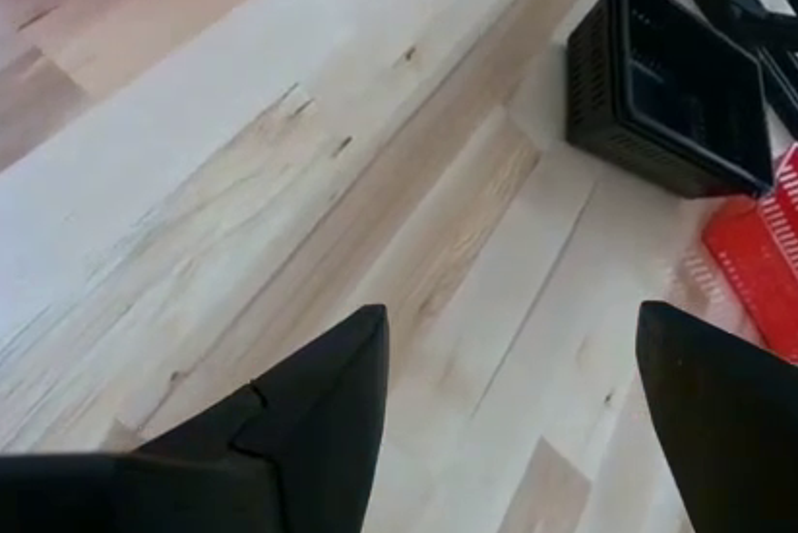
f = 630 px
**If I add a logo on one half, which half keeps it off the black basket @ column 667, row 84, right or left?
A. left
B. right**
A. left

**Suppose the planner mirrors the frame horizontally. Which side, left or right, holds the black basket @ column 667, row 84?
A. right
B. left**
B. left

